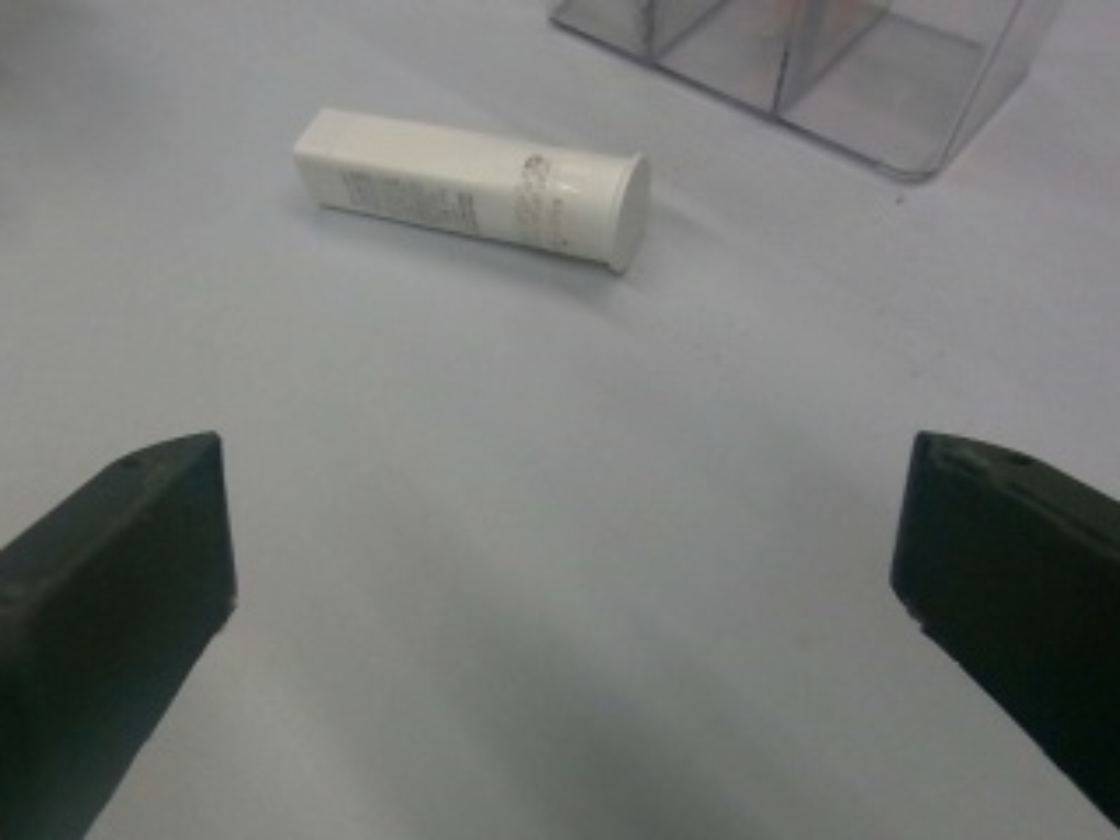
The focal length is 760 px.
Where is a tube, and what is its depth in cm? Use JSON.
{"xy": [474, 187], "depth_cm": 17.9}
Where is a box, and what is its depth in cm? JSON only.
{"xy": [824, 68], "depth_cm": 20.1}
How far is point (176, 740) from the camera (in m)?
0.14
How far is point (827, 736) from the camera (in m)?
0.13
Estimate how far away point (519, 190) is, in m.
0.17
